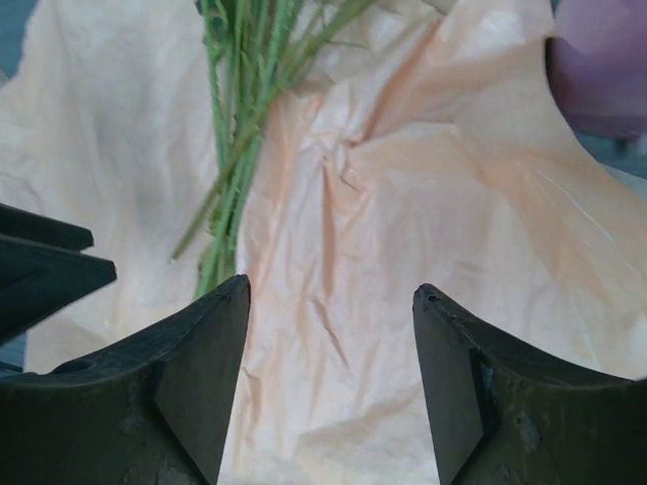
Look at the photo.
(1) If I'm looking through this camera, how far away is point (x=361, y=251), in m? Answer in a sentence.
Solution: Measured from the camera, point (x=361, y=251) is 0.274 meters away.
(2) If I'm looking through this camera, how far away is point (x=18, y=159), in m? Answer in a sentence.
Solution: Measured from the camera, point (x=18, y=159) is 0.444 meters away.
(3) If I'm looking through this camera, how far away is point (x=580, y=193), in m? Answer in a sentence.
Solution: Measured from the camera, point (x=580, y=193) is 0.217 meters away.
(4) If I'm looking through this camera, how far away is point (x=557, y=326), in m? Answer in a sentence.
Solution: Measured from the camera, point (x=557, y=326) is 0.212 meters away.
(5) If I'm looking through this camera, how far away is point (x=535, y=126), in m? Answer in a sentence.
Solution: Measured from the camera, point (x=535, y=126) is 0.222 meters away.
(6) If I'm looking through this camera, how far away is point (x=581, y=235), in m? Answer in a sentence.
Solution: Measured from the camera, point (x=581, y=235) is 0.218 meters away.
